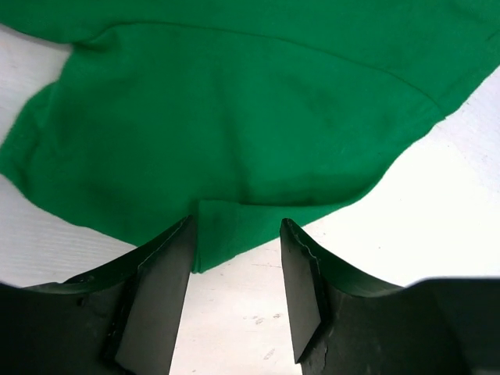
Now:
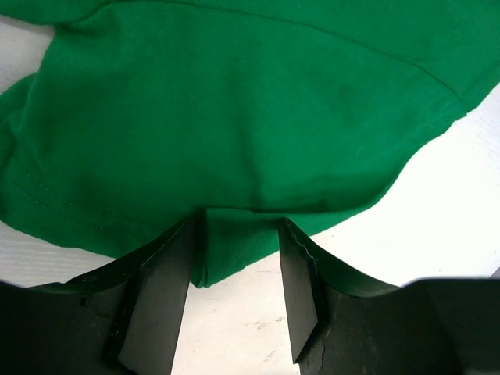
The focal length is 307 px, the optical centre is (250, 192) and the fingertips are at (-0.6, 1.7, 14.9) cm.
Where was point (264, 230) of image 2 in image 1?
[253, 221]
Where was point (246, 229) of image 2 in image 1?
[235, 219]
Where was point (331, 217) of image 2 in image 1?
[317, 210]
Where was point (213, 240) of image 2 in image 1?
[204, 228]
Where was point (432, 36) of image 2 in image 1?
[401, 46]
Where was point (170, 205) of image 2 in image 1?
[167, 195]
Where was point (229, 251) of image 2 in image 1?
[219, 239]
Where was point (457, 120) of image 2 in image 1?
[437, 123]
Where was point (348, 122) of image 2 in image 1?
[328, 124]
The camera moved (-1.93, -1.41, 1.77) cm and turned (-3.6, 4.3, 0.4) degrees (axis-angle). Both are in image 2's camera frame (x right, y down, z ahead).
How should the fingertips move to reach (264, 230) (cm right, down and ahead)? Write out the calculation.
Same point in image 1: (253, 221)
Lens distortion: small
With the camera's turn undone = (253, 221) rotated by (3.6, -4.3, -0.4) degrees = (230, 202)
Parallax in x = 230 - 264 = -34 px
Pixels from centre = 230 - 250 = -20 px
Depth = (focal length * move right - pixels from centre * move ahead) / parallax = (307 * (-1.93) - (-20) * 1.77) / (-34) = (-592.51 - (-35.4)) / (-34) = -557.11 / (-34) = 16.4 cm
Right of the camera = (x - centre x) * depth / focal length = (264 - 250) * 16.4 / 307 = 0.7 cm
Down from the camera = (y - centre y) * depth / focal length = (230 - 192) * 16.4 / 307 = 2.0 cm
Offset = (right, down, depth) - fingertips = (0.7, 2.0, 16.4) - (-0.6, 1.7, 14.9) = (1.3, 0.3, 1.5) cm
Is that point where the fingertips would close? maybe
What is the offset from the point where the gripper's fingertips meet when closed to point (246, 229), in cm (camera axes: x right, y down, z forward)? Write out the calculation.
Same point in image 1: (235, 219)
Lens distortion: small
With the camera's turn undone = (235, 219) rotated by (3.6, -4.3, -0.4) degrees = (212, 200)
Parallax in x = 212 - 246 = -34 px
Pixels from centre = 212 - 250 = -38 px
Depth = (focal length * move right - pixels from centre * move ahead) / parallax = (307 * (-1.93) - (-38) * 1.77) / (-34) = (-592.51 - (-67.26)) / (-34) = -525.25 / (-34) = 15.4 cm
Right of the camera = (x - centre x) * depth / focal length = (246 - 250) * 15.4 / 307 = -0.2 cm
Down from the camera = (y - centre y) * depth / focal length = (229 - 192) * 15.4 / 307 = 1.9 cm
Offset = (right, down, depth) - fingertips = (-0.2, 1.9, 15.4) - (-0.6, 1.7, 14.9) = (0.4, 0.2, 0.5) cm
Is that point where the fingertips would close? yes
